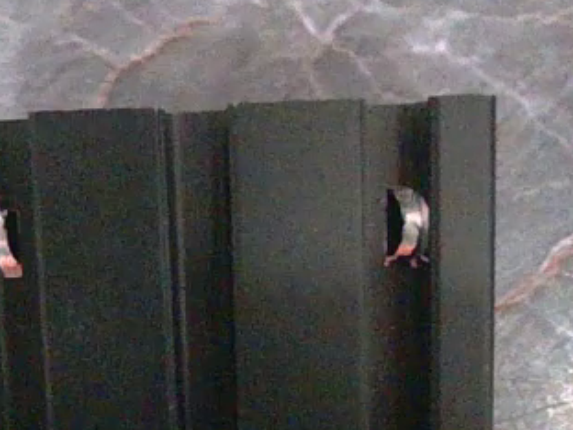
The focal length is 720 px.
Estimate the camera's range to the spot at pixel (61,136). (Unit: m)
0.069m.

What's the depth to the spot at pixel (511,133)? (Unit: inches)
That's 3.7in.

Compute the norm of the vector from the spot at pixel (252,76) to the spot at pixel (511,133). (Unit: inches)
Best guess: 1.3in.

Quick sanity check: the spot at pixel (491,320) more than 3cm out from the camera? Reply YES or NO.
YES.

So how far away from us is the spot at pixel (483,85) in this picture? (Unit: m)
Roughly 0.093m.

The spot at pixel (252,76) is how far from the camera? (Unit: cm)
Around 9.3cm.

